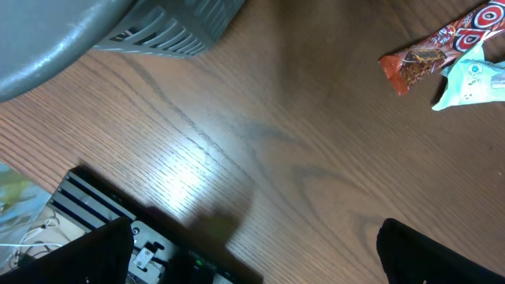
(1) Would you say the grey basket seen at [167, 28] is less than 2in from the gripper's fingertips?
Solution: no
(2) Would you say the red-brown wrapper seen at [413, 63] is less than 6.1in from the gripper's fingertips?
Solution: no
